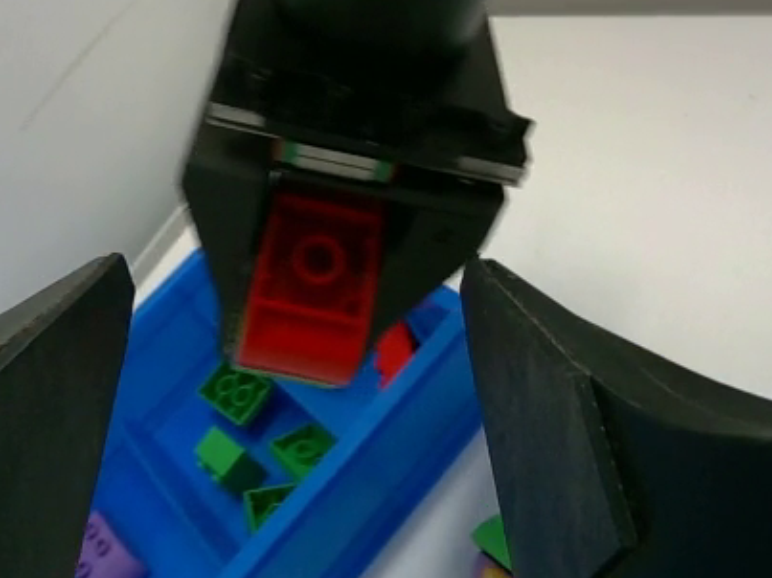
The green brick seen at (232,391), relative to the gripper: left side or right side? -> Left.
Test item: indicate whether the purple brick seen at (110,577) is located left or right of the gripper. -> Left.
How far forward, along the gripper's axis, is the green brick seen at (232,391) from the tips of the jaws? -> 126 mm.
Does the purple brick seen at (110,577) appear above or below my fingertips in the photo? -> Below.
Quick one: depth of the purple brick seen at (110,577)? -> 429 mm.
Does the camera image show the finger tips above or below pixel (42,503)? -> Above.
